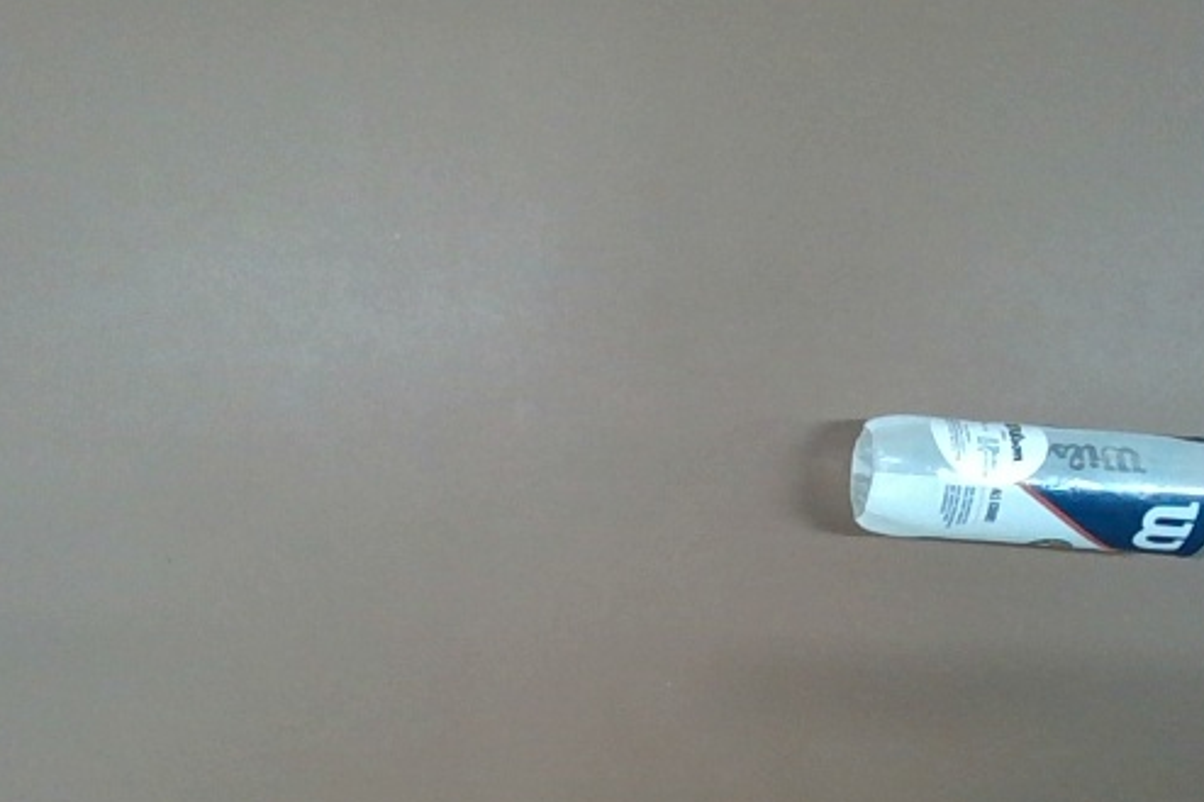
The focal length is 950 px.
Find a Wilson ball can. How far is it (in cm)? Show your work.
Location: (927, 476)
Opposite edges: (1039, 544), (1048, 428)
Apparent size = √((1048 − 1039)² + (544 − 428)²) = 116 px
Physical size ≈ 7.1 cm
Depth = focal length × physical size ÷ apparent size = 950 × 7.1 ÷ 116 = 58.1 cm
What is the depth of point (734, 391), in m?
0.62
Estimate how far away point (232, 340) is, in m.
0.63
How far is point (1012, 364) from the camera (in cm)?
61.6
